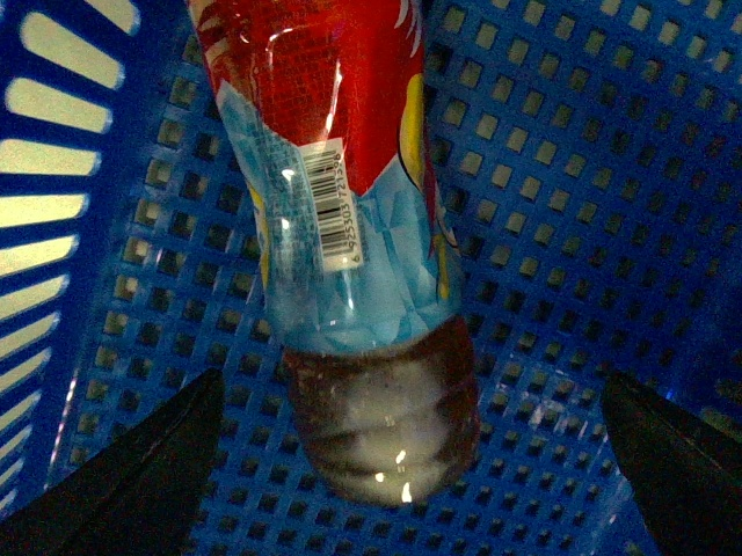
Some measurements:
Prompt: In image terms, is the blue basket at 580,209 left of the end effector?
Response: No

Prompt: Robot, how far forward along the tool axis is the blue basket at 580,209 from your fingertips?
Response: 4.0 inches

